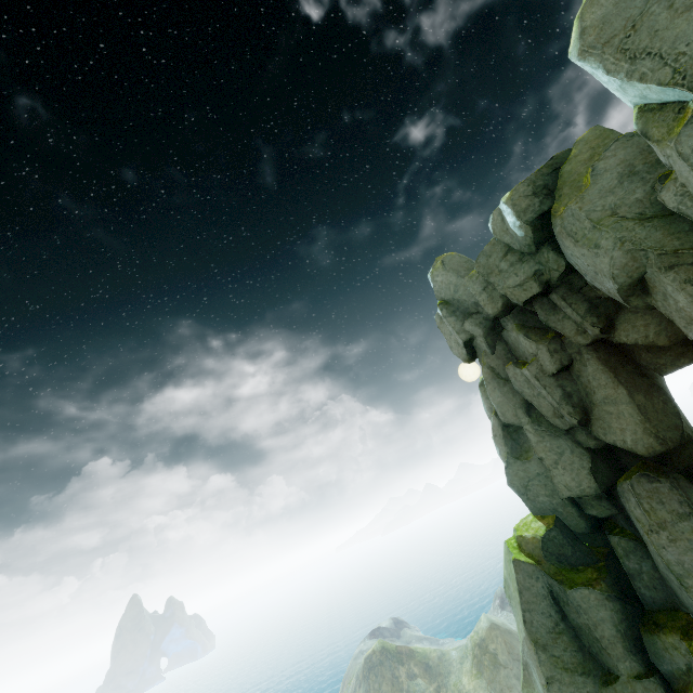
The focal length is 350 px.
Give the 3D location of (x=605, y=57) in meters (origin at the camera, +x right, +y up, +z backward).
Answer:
(5.28, 5.88, -7.06)

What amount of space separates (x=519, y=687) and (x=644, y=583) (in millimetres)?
35189

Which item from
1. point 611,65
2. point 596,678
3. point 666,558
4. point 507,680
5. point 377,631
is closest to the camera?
point 611,65

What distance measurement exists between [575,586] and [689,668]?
127 inches

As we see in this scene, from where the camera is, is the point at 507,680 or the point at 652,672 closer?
the point at 652,672

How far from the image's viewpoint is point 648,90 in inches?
264

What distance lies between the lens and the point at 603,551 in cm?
1480

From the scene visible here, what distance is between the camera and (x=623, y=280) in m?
8.78

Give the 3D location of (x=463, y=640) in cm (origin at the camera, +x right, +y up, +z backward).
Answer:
(1766, -4420, -5209)

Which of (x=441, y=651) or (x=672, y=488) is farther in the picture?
(x=441, y=651)

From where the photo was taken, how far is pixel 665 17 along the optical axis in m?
6.29

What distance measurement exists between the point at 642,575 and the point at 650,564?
0.52 meters

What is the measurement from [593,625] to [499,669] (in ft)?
117

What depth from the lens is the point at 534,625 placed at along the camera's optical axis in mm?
13453

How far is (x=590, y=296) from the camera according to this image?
37.9ft

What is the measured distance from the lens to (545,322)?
13.4 metres

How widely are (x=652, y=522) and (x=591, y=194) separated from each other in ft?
36.6

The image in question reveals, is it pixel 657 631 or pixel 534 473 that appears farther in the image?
pixel 534 473

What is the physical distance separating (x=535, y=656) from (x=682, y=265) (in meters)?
14.5

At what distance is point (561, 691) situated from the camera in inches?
484

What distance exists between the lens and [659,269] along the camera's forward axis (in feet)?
26.3

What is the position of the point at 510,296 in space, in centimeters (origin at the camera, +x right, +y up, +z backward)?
(644, 198, -1359)

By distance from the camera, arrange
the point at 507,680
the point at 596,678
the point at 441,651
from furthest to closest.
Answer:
the point at 441,651, the point at 507,680, the point at 596,678
